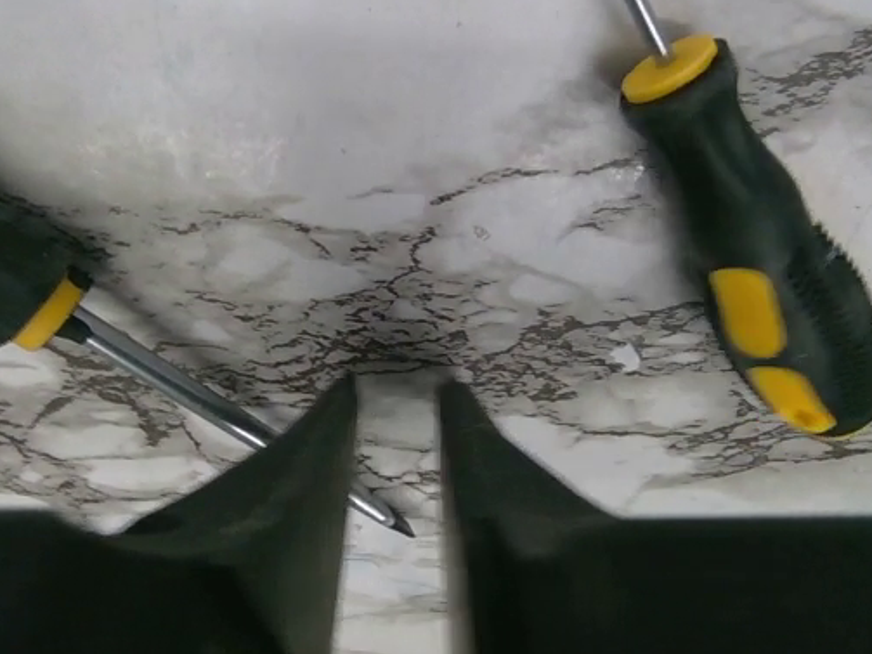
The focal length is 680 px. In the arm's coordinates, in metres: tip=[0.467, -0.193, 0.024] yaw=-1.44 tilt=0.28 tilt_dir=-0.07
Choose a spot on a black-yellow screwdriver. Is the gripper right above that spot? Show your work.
Black-yellow screwdriver: pixel (791, 309)
Where the gripper would land: (401, 387)
Offset right in the picture ≈ 0.066 m
Offset up in the picture ≈ 0.036 m
Picture right, in the arm's axes = (cos(yaw), sin(yaw)) = (cos(-1.44), sin(-1.44)) = (0.130, -0.991)
Picture up, in the arm's axes = (-sin(yaw), cos(yaw)) = (0.991, 0.130)
Move = offset right × picture right + offset up × picture up = 0.066 × (0.130, -0.991) + 0.036 × (0.991, 0.130) = (0.044, -0.061) m
New position = tip + move = (0.467, -0.193) + (0.044, -0.061) = (0.511, -0.254) m
Length of the move = √(0.044² + (-0.061)²) = 0.075 m
Lined up (within 0.02 m)? 0.075 ≥ 0.02, so no
